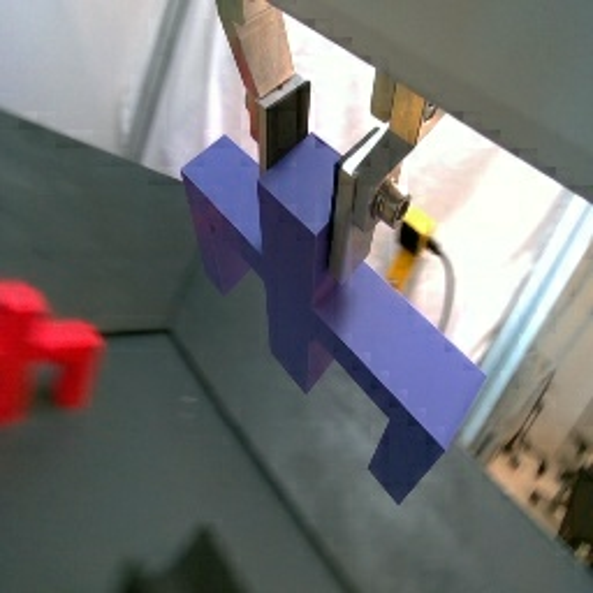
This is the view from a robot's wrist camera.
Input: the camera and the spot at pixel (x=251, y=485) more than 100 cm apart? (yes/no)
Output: no
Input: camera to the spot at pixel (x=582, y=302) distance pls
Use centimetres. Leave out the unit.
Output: 226.4
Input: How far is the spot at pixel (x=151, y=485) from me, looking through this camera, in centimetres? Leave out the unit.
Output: 38.2
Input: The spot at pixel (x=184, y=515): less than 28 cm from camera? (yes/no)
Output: no
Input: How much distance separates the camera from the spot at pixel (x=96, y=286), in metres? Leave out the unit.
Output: 0.510
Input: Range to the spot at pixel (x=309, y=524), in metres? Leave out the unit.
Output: 0.439
